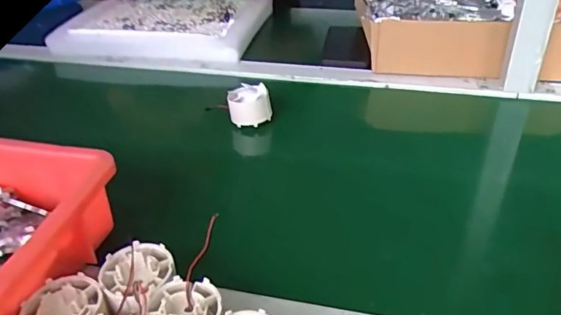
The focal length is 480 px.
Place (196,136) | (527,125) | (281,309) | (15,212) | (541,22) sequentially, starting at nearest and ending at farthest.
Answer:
(281,309), (15,212), (541,22), (527,125), (196,136)

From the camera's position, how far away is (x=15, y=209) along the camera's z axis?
415 millimetres

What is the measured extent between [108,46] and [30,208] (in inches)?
15.97

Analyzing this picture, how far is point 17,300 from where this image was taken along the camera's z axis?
0.322 m

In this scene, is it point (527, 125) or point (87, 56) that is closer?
point (527, 125)

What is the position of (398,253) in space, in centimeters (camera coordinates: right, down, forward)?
(12.2, 10.0, 49.4)

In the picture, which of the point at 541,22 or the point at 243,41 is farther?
the point at 243,41

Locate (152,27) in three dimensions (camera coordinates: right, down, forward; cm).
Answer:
(-21.4, -21.9, 80.4)

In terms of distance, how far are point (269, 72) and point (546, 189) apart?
468mm

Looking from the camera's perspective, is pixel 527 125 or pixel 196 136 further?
pixel 196 136

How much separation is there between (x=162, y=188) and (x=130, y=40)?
36.6 cm

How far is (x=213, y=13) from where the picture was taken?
0.885m

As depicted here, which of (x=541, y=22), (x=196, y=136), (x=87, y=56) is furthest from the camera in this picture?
(x=196, y=136)

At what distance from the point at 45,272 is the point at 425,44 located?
1.860 feet

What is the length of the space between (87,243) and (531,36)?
0.571m

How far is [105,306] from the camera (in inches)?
13.02

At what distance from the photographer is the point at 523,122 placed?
68.0 centimetres

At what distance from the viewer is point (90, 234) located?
1.288ft

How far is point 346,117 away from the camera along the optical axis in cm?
74.1

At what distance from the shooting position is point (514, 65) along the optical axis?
629mm

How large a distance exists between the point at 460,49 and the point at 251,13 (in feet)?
1.247

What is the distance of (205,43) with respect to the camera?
29.54 inches

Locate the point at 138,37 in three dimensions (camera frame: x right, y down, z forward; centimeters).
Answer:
(-22.8, -19.4, 77.4)
